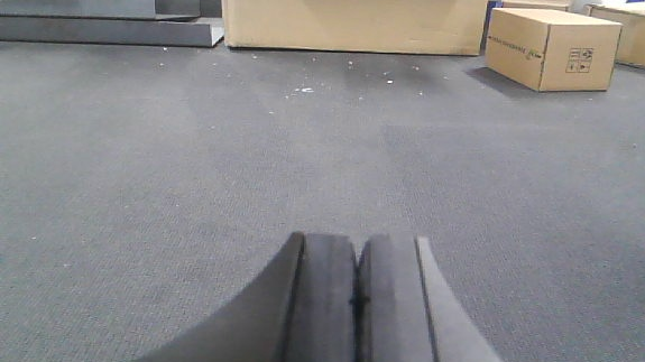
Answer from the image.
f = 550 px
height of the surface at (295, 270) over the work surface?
approximately 14.6 centimetres
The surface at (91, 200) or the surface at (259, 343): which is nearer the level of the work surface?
the surface at (91, 200)
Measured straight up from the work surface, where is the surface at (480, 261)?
approximately 0.0 centimetres
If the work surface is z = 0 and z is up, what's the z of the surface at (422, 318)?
approximately 14.8 centimetres
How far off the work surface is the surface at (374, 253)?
approximately 14.7 centimetres
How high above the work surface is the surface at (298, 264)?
approximately 14.6 centimetres
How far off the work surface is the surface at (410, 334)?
approximately 14.8 centimetres
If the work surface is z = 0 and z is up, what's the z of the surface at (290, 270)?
approximately 14.6 centimetres
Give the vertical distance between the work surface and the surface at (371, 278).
approximately 14.7 centimetres
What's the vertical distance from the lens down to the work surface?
approximately 20.5 centimetres
